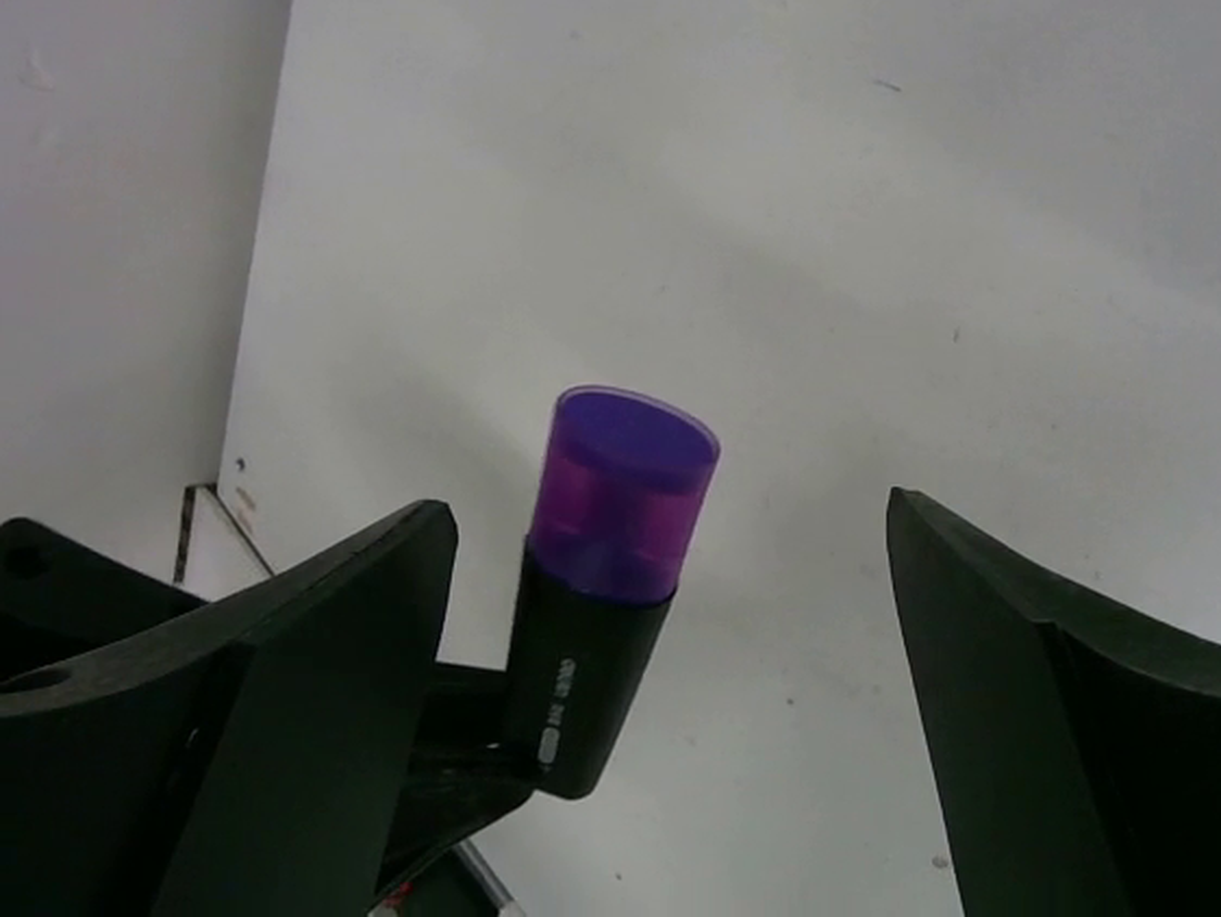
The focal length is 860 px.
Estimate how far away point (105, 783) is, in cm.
6.3
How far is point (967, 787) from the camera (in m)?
0.11
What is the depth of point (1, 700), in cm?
6.7
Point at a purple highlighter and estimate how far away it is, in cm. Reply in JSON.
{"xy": [631, 459], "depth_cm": 12.8}
